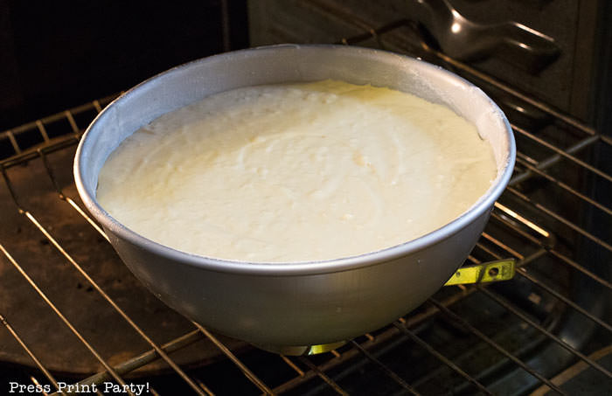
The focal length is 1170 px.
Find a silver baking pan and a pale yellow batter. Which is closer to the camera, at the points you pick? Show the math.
Silver baking pan: pixel (295, 286), depth ≈ 54.9 cm
Pale yellow batter: pixel (296, 171), depth ≈ 65.0 cm
Comparison: 54.9 < 65.0
Closer to the camera: silver baking pan
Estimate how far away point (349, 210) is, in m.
0.61
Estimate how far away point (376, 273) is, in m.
0.55
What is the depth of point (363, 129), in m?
0.69
